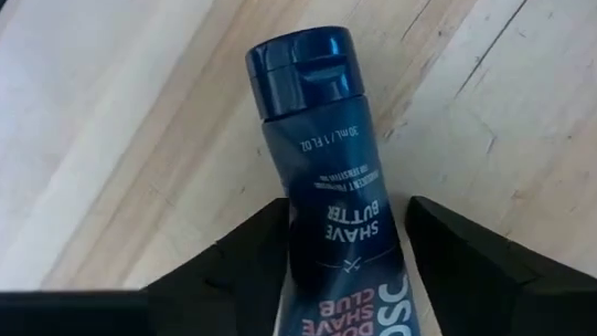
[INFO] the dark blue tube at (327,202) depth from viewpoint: 0.084m
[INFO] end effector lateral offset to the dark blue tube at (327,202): 0.010m left
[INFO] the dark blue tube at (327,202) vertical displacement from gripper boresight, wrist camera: 0.016m up
